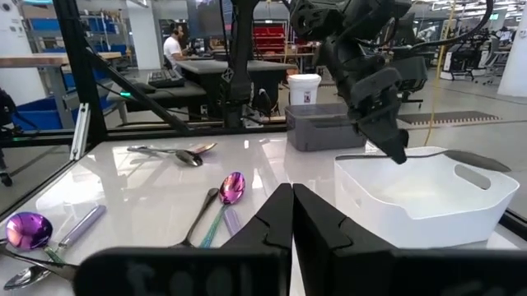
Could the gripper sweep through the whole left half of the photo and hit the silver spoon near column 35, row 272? Yes.
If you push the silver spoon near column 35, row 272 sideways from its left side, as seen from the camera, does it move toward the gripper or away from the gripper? Toward the gripper.
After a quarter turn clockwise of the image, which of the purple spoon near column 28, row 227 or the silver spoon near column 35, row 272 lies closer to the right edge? The purple spoon.
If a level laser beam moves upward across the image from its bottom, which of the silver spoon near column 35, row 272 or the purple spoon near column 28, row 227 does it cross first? The silver spoon.
